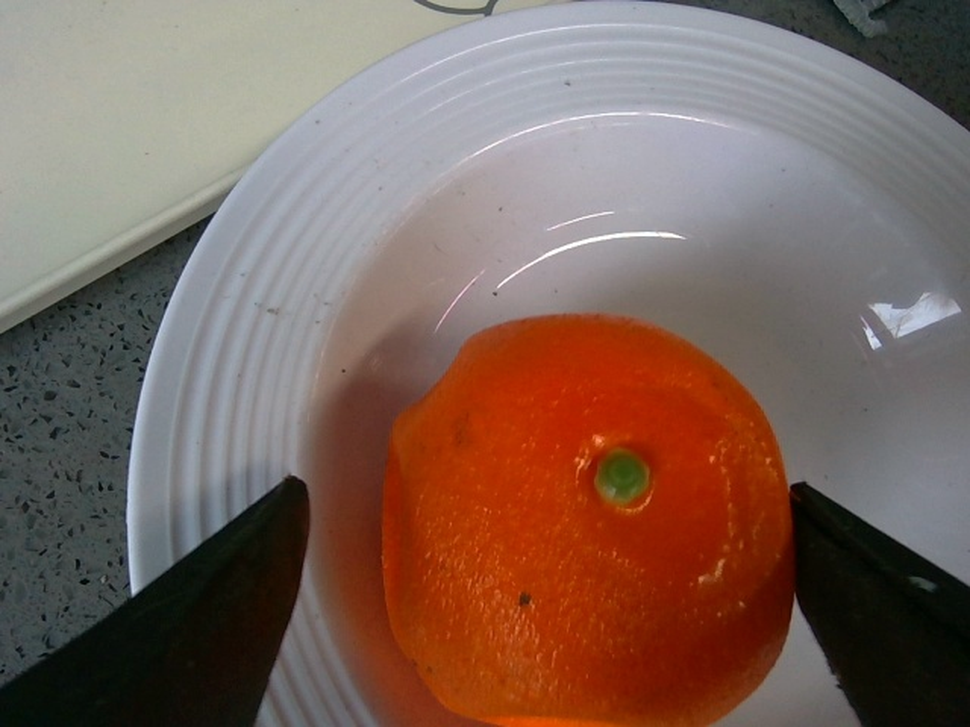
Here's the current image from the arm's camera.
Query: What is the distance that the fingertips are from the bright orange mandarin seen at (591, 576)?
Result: 0.020 meters from the fingertips.
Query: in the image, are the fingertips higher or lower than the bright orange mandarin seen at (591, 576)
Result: In the image, the fingertips appear higher than the bright orange mandarin seen at (591, 576).
